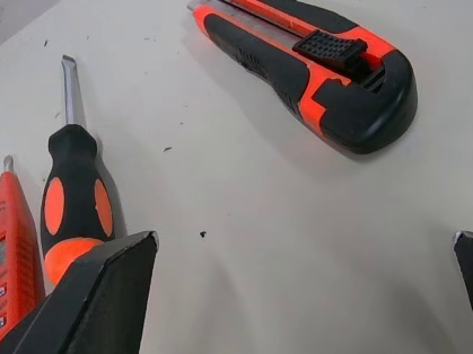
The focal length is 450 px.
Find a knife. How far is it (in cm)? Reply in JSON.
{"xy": [306, 60], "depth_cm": 15.0}
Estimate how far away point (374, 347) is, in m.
0.11
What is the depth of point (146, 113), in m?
0.19
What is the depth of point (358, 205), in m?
0.13
